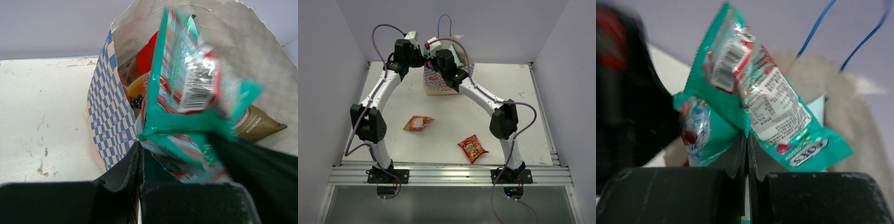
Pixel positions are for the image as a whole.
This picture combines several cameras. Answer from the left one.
1. Quick one: depth of the brown packet seen at 256,124? Answer in centimeters. Round it. Just the number.
27
2. So how far away from us is the surface at 163,91 in this picture? Answer in centimeters. Round it. Just the number.
11
3. Along the viewing direction, how far away is the surface at 84,78? Answer in centimeters. Round it. Just the number.
41
4. Need to know the nearer one: the surface at 190,149 or the surface at 66,180.
surface at 190,149
5. So how far away from us is the surface at 210,61 in this picture? Answer in centimeters. Round it. Just the number.
10
